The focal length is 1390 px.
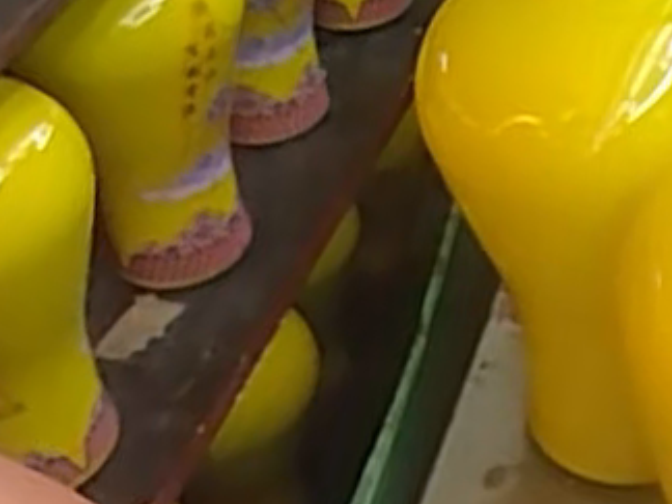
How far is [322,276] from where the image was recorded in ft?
2.672

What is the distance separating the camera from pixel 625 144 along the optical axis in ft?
1.217

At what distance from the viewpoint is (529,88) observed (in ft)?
1.247

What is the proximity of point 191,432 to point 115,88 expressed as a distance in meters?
0.150

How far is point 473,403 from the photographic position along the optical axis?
50.4cm

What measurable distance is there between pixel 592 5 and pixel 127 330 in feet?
1.147

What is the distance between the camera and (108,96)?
23.62 inches

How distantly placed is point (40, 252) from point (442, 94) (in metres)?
0.182

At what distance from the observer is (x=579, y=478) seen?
0.475m

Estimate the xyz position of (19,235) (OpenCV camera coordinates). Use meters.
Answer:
(-0.114, -0.006, 0.514)

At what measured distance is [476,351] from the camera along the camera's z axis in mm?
525

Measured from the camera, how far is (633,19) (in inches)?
14.54

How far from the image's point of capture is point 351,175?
736 millimetres

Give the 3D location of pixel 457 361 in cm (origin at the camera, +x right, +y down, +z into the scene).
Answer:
(4.6, 4.1, 52.4)

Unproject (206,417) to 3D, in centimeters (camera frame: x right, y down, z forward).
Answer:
(-5.5, 7.1, 61.3)
